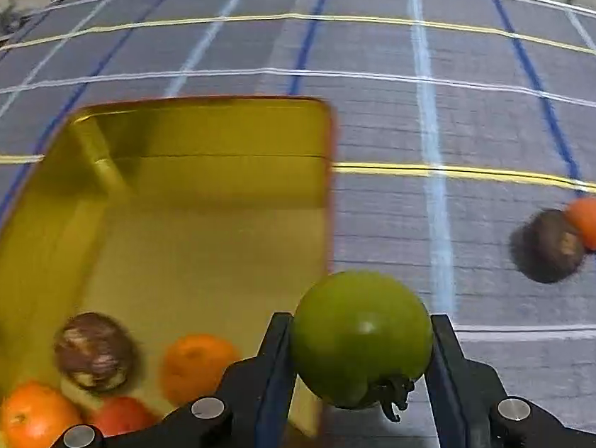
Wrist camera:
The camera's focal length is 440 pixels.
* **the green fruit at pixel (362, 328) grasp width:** 34 millimetres
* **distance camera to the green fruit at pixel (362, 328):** 96 millimetres
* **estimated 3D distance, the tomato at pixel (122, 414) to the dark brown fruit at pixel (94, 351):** 37 millimetres
